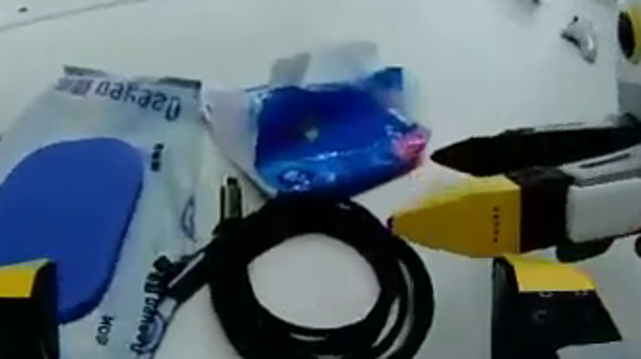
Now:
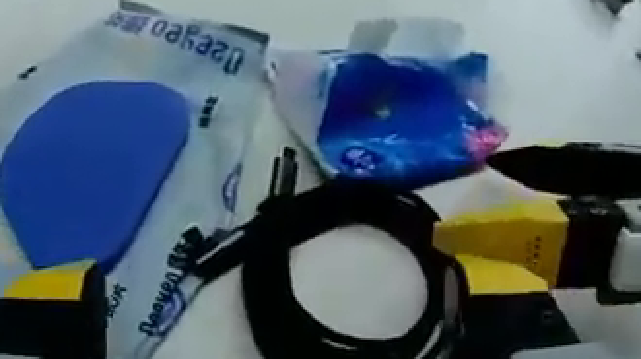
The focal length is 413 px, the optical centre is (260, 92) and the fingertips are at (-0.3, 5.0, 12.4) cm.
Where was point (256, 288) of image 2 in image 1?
[224, 301]
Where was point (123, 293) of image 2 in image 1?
[111, 322]
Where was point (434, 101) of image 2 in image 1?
[357, 117]
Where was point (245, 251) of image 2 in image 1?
[209, 270]
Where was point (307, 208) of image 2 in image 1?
[257, 225]
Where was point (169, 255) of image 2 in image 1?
[145, 283]
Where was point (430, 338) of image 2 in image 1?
[388, 317]
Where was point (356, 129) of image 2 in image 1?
[289, 152]
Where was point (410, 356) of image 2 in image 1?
[373, 336]
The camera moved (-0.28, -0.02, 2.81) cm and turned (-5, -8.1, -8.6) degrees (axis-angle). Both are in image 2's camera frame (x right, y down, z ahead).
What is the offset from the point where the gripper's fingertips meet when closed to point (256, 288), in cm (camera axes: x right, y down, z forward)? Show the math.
In image 1: (224, 301)
Lens distortion: too large to triangulate
Depth ≈ 14.2 cm
Right of the camera ≈ -0.2 cm
Down from the camera ≈ 7.4 cm
Offset = (right, down, depth) - fingertips = (-0.2, 7.4, 14.2) - (-0.3, 5.0, 12.4) = (0.1, 2.4, 1.8) cm
Between the fingers? no
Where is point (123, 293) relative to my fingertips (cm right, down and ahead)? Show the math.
In image 1: (111, 322)
Lens distortion: too large to triangulate
Depth ≈ 13.4 cm
Right of the camera ≈ -5.1 cm
Down from the camera ≈ 7.5 cm
Offset = (right, down, depth) - fingertips = (-5.1, 7.5, 13.4) - (-0.3, 5.0, 12.4) = (-4.8, 2.5, 1.0) cm
Between the fingers? no
